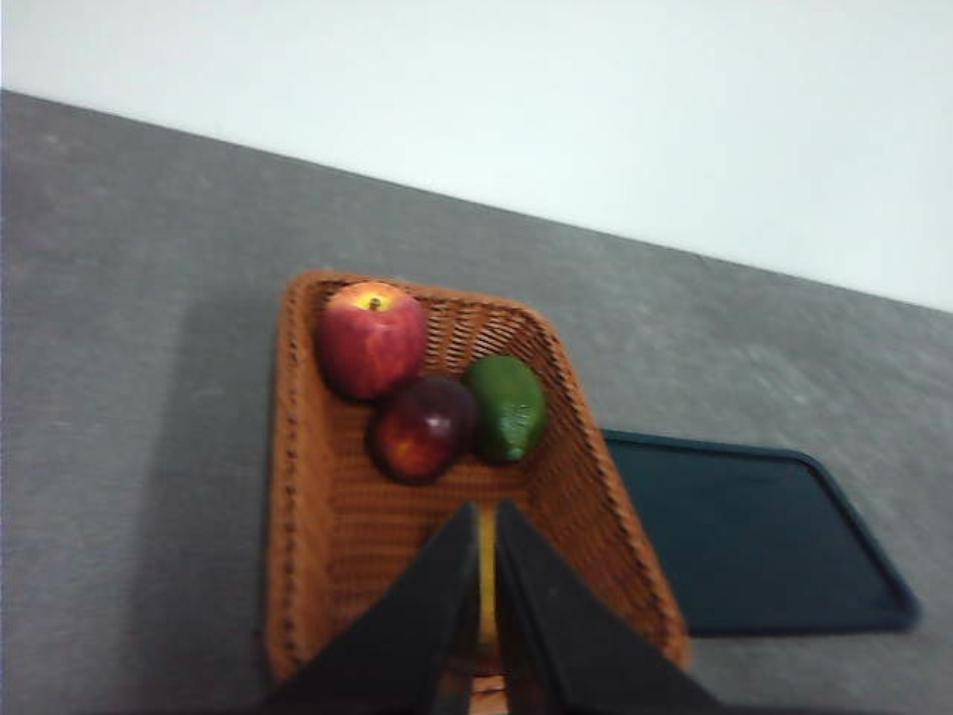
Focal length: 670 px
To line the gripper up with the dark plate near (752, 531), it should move 19.2 cm to the right and 22.1 cm down.
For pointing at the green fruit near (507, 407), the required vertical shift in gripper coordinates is down.
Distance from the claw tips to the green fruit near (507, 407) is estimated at 29.5 cm.
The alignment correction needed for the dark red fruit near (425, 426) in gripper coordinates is 3.6 cm to the left and 9.6 cm down.
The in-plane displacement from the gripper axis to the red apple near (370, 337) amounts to 7.2 cm to the left and 5.9 cm down.
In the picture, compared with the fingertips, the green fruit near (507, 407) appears higher.
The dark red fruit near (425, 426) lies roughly 25.5 cm from the fingertips.
